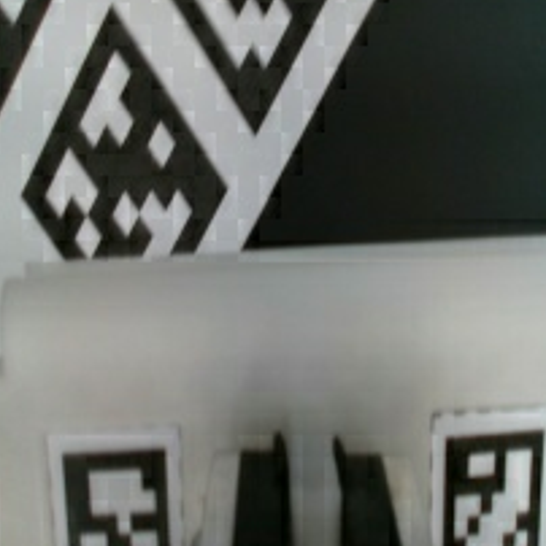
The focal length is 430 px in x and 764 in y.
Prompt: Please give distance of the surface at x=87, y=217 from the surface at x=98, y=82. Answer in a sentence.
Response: A straight line from the surface at x=87, y=217 to the surface at x=98, y=82 would be 2.5 cm long.

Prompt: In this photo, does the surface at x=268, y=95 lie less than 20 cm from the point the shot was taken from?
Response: yes

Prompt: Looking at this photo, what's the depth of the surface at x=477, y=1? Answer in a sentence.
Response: Relative to the camera, the surface at x=477, y=1 sits at a depth of 13.3 cm.

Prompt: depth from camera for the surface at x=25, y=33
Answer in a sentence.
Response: The distance from the camera to the surface at x=25, y=33 comes out to 13.7 cm.

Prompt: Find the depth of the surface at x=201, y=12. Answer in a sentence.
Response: The z-distance from the camera to the surface at x=201, y=12 is 13.5 cm.

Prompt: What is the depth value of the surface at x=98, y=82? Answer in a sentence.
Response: Relative to the camera, the surface at x=98, y=82 sits at a depth of 13.8 cm.

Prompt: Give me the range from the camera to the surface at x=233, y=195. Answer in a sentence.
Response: From the lens, the surface at x=233, y=195 is about 14.2 cm away.

